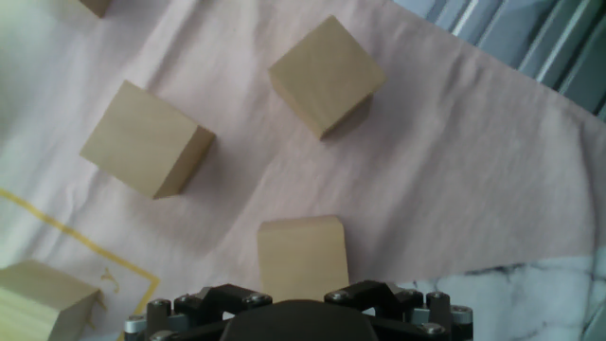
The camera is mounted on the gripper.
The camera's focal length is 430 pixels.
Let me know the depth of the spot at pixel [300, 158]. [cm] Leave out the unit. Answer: 34.9
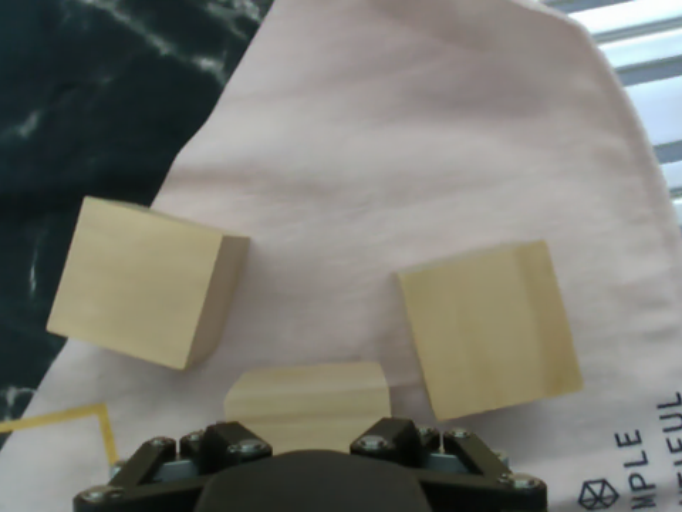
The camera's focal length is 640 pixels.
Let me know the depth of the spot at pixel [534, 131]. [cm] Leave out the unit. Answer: 30.6
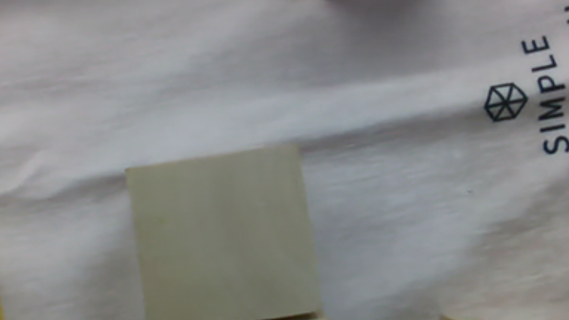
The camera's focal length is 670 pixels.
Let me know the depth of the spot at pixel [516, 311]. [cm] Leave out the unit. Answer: 29.1
